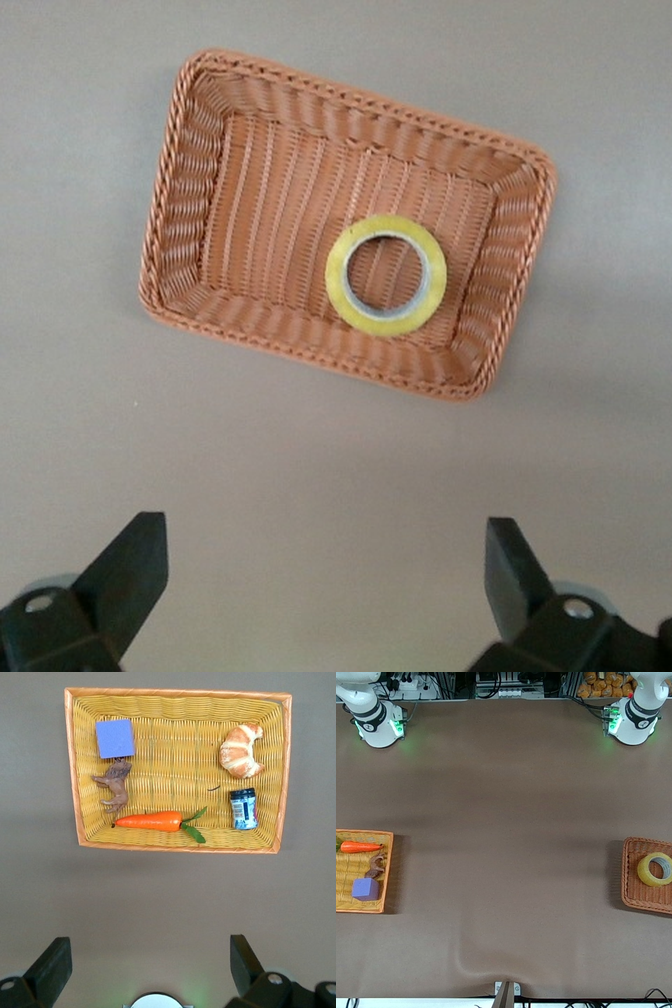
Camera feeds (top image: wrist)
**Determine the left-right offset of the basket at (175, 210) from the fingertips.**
Left by 0.16 m.

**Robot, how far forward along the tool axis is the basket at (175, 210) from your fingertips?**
0.35 m.

